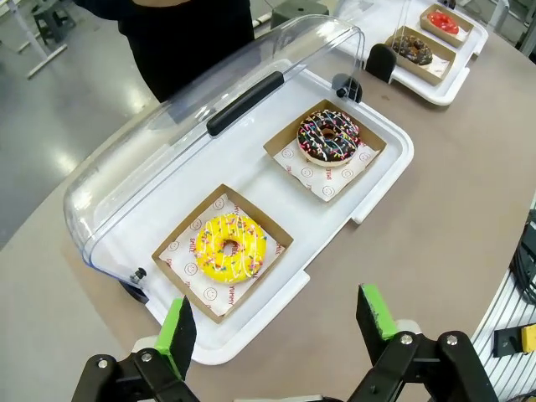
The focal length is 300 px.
If a gradient fades the image to black at its top edge, which of the sprinkled chocolate donut at column 328, row 136 or the yellow donut at column 233, row 268 would be dimmed more? Answer: The sprinkled chocolate donut.
Dragging the cardboard tray at column 427, row 25 to the left in the image: away from the centre or toward the centre? Answer: Toward the centre.
If a spotlight crossed the photo starting at the left edge, would it light the cardboard tray at column 427, row 25 after or before lighting the centre? Answer: After.
If the arm picks up the yellow donut at column 233, row 268 and sets it down on the sprinkled chocolate donut at column 328, row 136, is its sideways motion in the image rightward? Answer: Yes.
If a scanner moves across this frame right to left, which of the sprinkled chocolate donut at column 328, row 136 or the yellow donut at column 233, row 268 gets scanned earlier? Answer: The sprinkled chocolate donut.
